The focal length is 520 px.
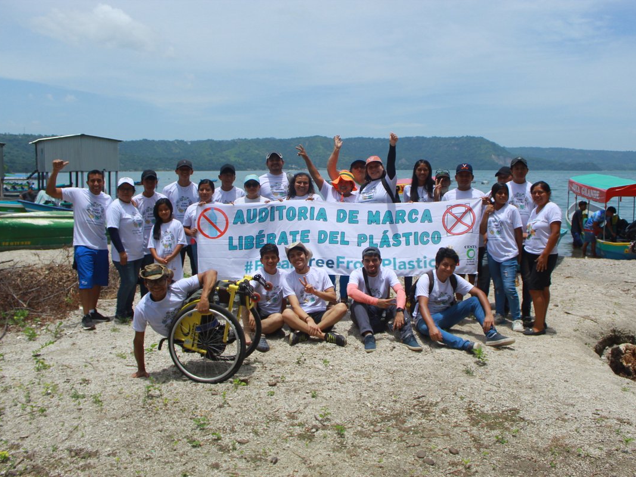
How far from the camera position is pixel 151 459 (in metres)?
3.87

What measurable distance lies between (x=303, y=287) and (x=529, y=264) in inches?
115

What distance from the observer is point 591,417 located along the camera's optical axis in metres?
4.38

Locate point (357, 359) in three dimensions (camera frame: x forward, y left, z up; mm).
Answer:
(5596, -429, -1312)

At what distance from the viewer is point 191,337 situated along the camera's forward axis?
16.7ft

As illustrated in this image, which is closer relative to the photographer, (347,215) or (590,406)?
(590,406)

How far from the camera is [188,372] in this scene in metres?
5.13

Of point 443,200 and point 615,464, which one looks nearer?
point 615,464

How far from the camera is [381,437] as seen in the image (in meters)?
4.12

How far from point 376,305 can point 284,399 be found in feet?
5.97

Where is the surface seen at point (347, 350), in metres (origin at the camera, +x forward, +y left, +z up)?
(5.86, -0.33, -1.27)

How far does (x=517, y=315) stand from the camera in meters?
6.70

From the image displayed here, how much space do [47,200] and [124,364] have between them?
23598mm

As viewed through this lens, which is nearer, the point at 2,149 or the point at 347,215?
the point at 347,215

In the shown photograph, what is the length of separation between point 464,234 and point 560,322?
1.96 meters

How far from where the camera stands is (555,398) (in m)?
4.72

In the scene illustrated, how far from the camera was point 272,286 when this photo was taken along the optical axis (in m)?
6.22

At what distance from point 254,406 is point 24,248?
1235 centimetres

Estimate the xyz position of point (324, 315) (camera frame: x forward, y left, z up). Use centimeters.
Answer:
(614, -8, -92)

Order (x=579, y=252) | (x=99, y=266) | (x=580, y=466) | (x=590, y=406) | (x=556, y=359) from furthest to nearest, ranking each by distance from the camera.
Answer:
1. (x=579, y=252)
2. (x=99, y=266)
3. (x=556, y=359)
4. (x=590, y=406)
5. (x=580, y=466)

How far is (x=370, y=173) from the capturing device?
23.6ft

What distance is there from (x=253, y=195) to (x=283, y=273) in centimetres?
158

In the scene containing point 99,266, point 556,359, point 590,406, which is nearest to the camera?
point 590,406
